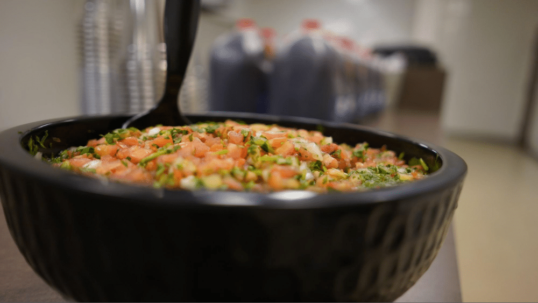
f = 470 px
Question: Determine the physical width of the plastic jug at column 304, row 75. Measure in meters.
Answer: I'd say 0.151 meters.

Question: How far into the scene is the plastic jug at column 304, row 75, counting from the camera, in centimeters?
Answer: The depth is 110.5 centimeters.

